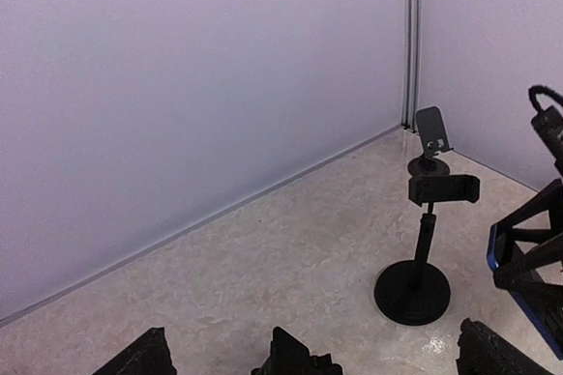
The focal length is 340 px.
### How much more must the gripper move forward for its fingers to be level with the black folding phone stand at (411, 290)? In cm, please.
27.4 centimetres.

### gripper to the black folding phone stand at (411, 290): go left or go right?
Right.

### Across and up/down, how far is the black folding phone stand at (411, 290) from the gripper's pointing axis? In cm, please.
14.3 centimetres to the right, 25.3 centimetres down.

